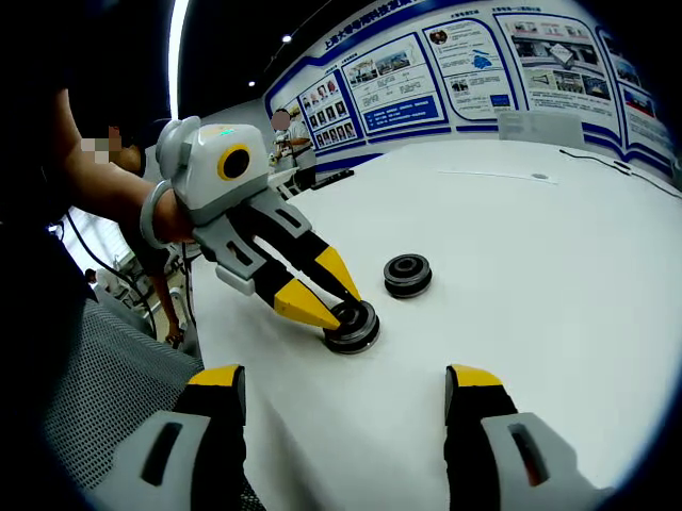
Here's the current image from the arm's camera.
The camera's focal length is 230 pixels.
Give the depth of the metal wheel @ x=358, y=327 relative to the camera. (in millimetres)
153 millimetres
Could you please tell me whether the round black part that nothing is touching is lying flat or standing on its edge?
It is lying flat on the white surface.
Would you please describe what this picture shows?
A hand-held gripper with yellow-tipped fingers reaches toward one of two round black parts on a white table, with people and blue-and-white information panels in the background.
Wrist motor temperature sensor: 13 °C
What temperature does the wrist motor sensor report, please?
13 °C
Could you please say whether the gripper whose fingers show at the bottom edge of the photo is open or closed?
It is open, with its two fingers spread apart.
